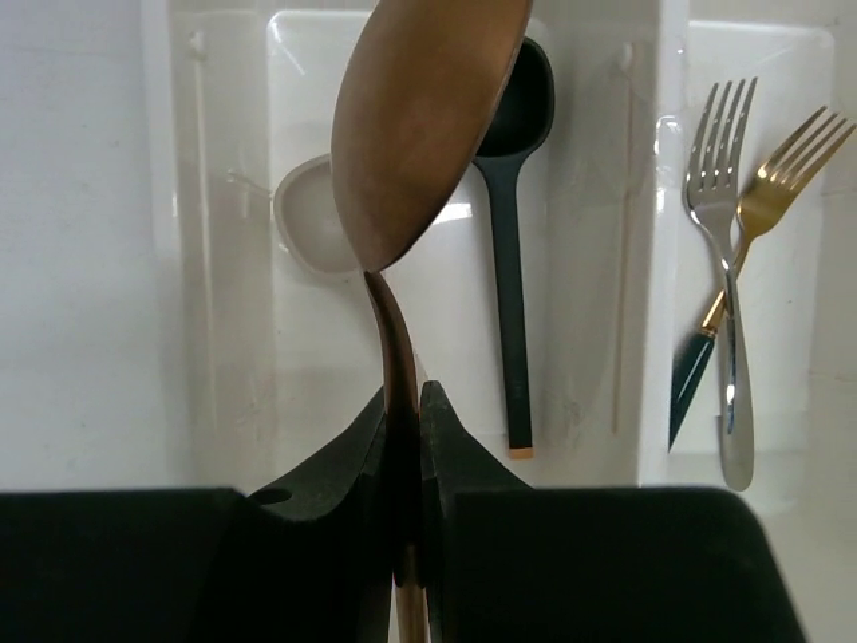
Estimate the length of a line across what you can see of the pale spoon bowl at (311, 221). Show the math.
Actual size ~ 4.3 cm
Edge pixels: (296, 167), (325, 273)
Apparent size = sqrt((325 - 296)**2 + (273 - 167)**2) = 110 px
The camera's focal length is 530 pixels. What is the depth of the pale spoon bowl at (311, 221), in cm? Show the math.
Distance = focal length * actual size / apparent size = 530 * 4.3 / 110 = 20.7 cm
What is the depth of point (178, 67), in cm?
13.9
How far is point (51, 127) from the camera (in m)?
0.217
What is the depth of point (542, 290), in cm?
23.6
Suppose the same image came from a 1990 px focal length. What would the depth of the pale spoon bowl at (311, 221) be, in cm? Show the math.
Distance = focal length * actual size / apparent size = 1990 * 4.3 / 110 = 77.8 cm
